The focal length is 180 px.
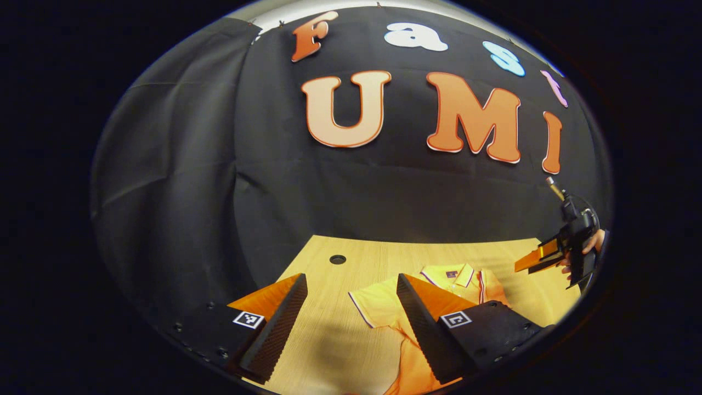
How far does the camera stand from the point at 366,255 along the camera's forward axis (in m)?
0.589

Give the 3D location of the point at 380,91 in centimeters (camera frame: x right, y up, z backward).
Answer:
(9.9, 41.6, -47.6)

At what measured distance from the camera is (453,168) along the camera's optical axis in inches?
19.92

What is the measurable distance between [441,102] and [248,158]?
77.8 cm

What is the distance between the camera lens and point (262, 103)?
1.889 ft

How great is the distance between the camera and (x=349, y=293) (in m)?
0.405

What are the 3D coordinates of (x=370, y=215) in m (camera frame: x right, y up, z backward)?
(0.074, -0.062, -0.653)

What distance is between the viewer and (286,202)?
698 mm

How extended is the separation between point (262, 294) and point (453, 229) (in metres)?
0.673

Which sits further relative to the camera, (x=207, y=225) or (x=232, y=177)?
(x=232, y=177)

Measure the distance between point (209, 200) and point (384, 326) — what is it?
737 mm

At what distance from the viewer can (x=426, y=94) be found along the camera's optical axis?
0.436 m

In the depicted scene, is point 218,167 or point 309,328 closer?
point 309,328

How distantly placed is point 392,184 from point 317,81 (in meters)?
0.527

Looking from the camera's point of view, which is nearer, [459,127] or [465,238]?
[459,127]

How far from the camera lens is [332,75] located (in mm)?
490

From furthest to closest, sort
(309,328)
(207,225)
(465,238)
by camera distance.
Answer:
(465,238) → (207,225) → (309,328)

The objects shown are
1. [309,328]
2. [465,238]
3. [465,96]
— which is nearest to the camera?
[309,328]

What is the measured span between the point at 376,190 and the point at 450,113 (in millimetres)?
404

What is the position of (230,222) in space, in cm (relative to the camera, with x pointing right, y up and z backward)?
(-51.7, -10.6, -62.3)

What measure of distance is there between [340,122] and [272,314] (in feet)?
2.017

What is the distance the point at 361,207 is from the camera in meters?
0.650

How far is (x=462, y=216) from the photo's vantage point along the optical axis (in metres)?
0.560
